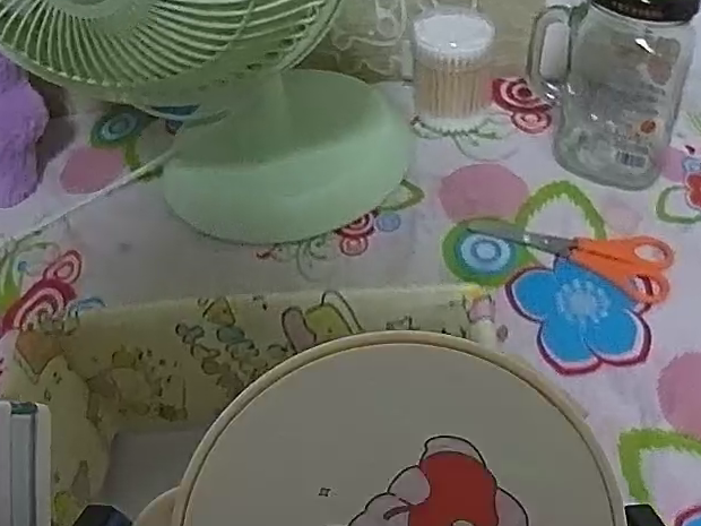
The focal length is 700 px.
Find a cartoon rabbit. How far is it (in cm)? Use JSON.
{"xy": [446, 517], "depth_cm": 10.6}
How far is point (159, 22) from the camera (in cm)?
26.9
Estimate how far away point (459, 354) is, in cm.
11.7
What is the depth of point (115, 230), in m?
0.454
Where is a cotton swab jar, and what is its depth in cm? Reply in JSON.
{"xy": [452, 43], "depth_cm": 43.2}
